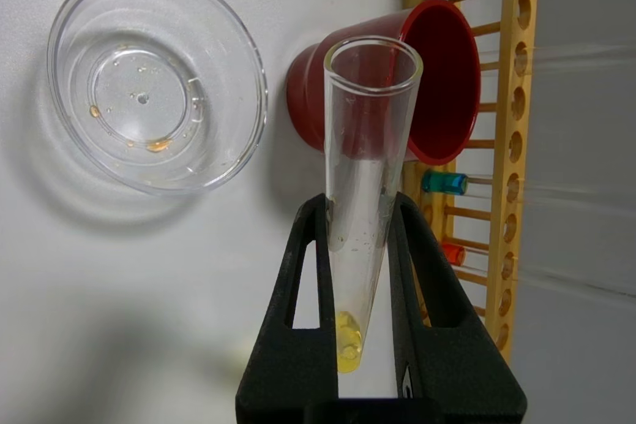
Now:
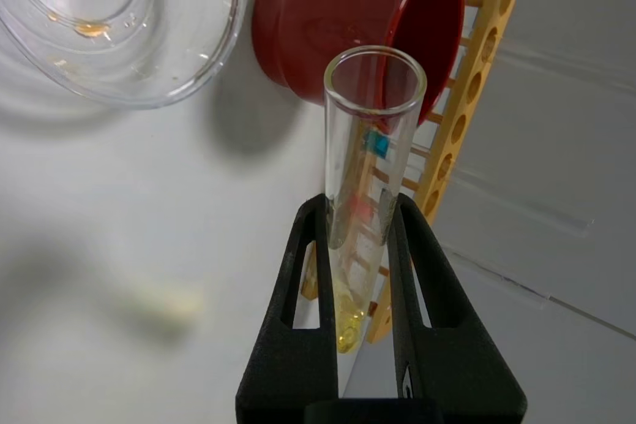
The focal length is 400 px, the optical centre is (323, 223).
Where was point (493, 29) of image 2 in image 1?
[520, 44]
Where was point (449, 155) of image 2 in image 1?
[514, 175]
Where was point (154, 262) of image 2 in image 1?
[243, 332]
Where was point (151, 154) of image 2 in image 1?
[223, 234]
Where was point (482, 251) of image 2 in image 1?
[601, 272]
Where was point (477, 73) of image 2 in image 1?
[517, 88]
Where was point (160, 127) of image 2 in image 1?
[226, 209]
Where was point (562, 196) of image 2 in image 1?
out of view
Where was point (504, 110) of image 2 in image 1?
[578, 118]
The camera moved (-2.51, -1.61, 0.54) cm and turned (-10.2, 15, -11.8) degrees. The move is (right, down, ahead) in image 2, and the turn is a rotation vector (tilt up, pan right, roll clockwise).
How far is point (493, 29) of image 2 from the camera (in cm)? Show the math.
Match in image 1: (520, 44)
Lens distortion: small
Corrected for the turn = (520, 44) rotated by (10.2, -15, 11.8) degrees = (452, 10)
Shift in x = 452 − 493 = -41 px
Pixels from centre = 452 − 323 = 129 px
Depth = (focal length × move right − pixels from centre × move ahead) / shift = (400 × (-2.51) − 129 × 0.54) / (-41) = (-1004 − 69.66) / (-41) = -1073.66 / (-41) = 26.2 cm
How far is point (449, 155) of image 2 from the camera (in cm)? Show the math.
Match in image 1: (514, 175)
Lens distortion: small
Corrected for the turn = (514, 175) rotated by (10.2, -15, 11.8) degrees = (414, 136)
Shift in x = 414 − 449 = -35 px
Pixels from centre = 414 − 323 = 91 px
Depth = (focal length × move right − pixels from centre × move ahead) / shift = (400 × (-2.51) − 91 × 0.54) / (-35) = (-1004 − 49.14) / (-35) = -1053.14 / (-35) = 30.1 cm
